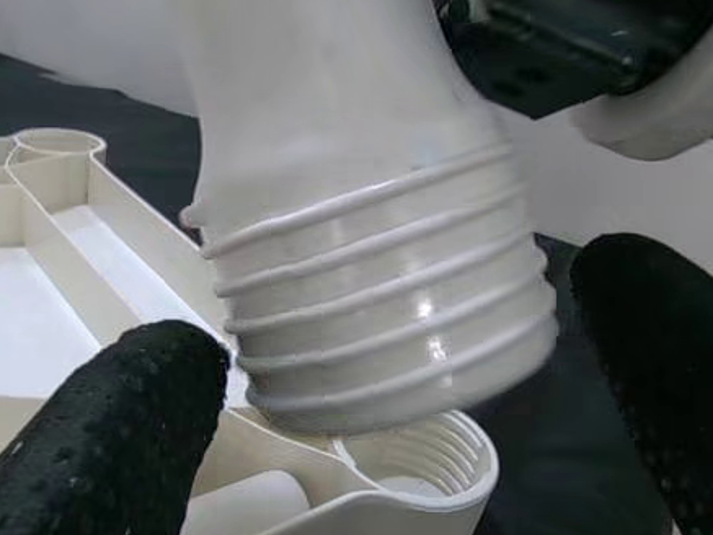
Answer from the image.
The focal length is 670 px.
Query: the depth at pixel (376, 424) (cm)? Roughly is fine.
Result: 9 cm.
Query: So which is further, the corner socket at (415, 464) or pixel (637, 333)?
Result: The corner socket at (415, 464).
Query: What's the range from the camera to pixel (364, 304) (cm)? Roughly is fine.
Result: 8 cm.
